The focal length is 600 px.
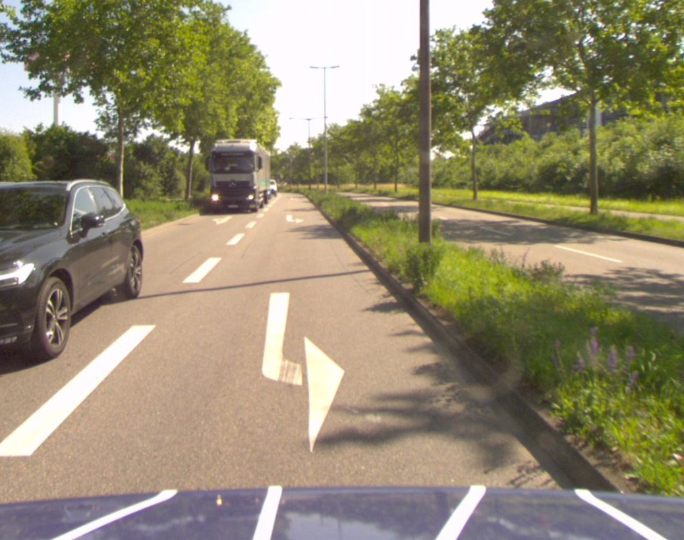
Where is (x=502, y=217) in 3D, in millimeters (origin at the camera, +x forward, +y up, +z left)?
(27696, 2454, -6924)

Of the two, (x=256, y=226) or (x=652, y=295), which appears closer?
(x=652, y=295)

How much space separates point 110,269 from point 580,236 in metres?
15.7

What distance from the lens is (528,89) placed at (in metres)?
26.8

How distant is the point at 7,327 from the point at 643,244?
53.7 feet

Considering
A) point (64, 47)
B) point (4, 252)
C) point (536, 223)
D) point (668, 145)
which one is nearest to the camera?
point (4, 252)

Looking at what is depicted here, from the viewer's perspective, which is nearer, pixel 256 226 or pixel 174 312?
pixel 174 312

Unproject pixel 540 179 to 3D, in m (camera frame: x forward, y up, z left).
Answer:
(55.04, 8.22, -17.17)

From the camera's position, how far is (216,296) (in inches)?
352

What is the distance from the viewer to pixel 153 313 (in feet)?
25.4

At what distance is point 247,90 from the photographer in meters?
35.5

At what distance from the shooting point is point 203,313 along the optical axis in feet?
25.4

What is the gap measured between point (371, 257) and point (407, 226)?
2453 mm

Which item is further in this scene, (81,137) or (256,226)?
(81,137)

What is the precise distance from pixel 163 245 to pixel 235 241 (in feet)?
6.74

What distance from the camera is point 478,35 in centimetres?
2242

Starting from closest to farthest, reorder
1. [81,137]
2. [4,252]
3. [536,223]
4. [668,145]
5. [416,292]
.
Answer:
1. [4,252]
2. [416,292]
3. [536,223]
4. [81,137]
5. [668,145]

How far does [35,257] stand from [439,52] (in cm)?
3538

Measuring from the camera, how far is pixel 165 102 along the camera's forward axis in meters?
23.1

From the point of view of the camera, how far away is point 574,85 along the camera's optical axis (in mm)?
24135

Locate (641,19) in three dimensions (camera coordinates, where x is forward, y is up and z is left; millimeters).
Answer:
(21321, 8810, -10319)

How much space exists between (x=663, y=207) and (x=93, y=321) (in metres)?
30.9

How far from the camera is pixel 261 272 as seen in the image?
11.0 m
